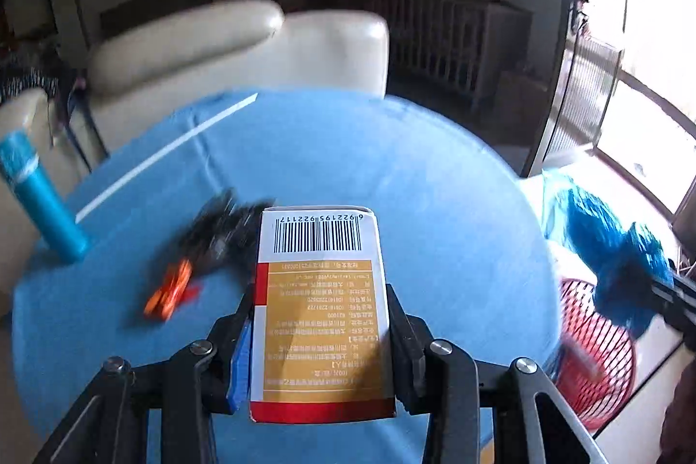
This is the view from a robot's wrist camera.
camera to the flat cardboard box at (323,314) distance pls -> 95 mm.
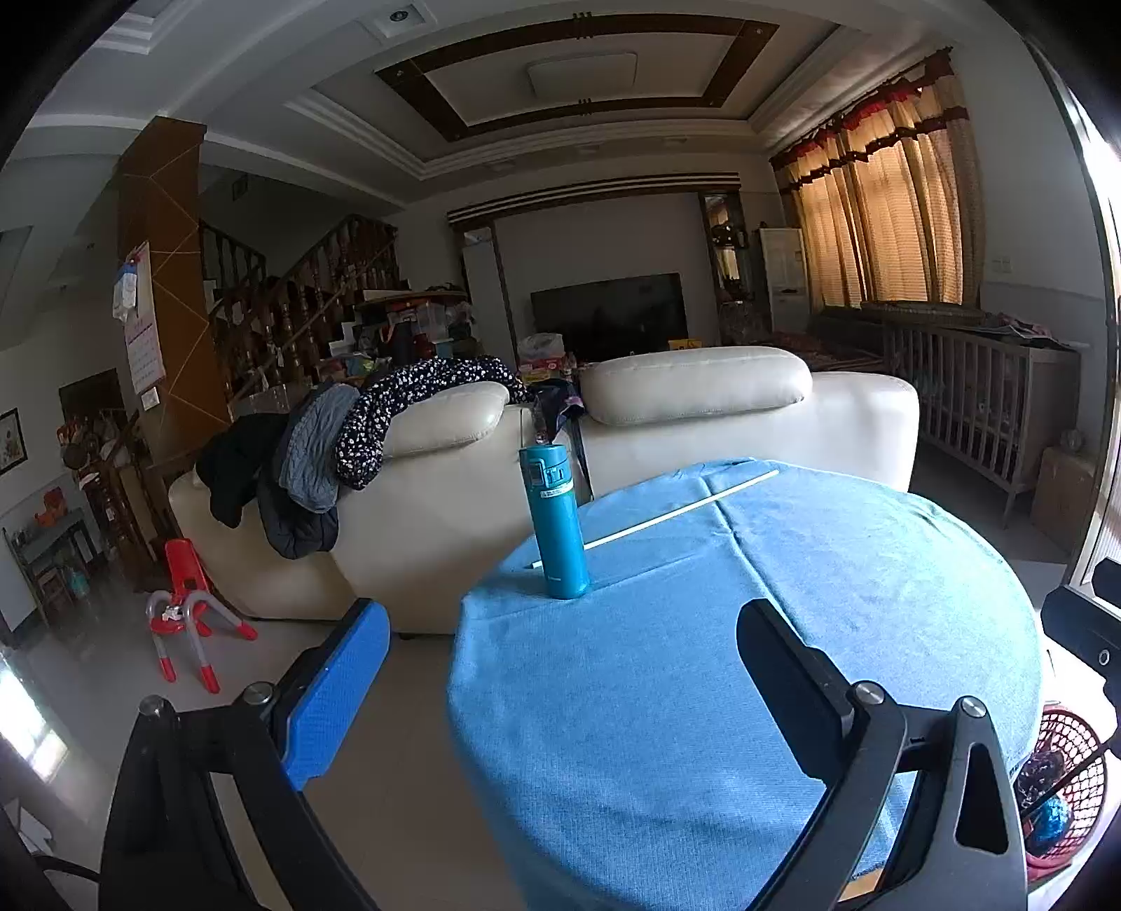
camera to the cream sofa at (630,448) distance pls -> 957 mm.
